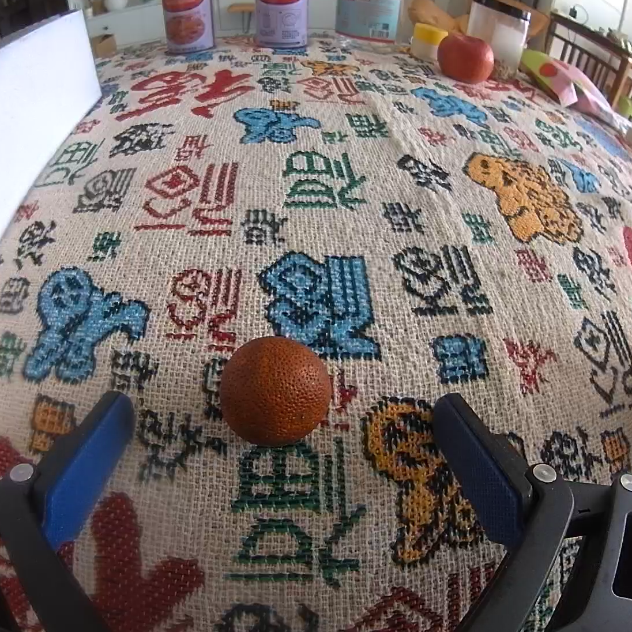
If I crop a thin strip at a time from the left side, which of the small bright orange at pixel <275, 386> or the red apple at pixel <467, 60> stays in the picture longer?

The red apple.

Which side of the red apple at pixel <467, 60>, right or left in the camera view, faces away from the small bright orange at pixel <275, 386>?

Right.

Using a heat-style depth colormap where near is light and far is dark, would the small bright orange at pixel <275, 386> or the red apple at pixel <467, 60> be the lighter patch? Answer the red apple at pixel <467, 60> or the small bright orange at pixel <275, 386>.

The small bright orange.

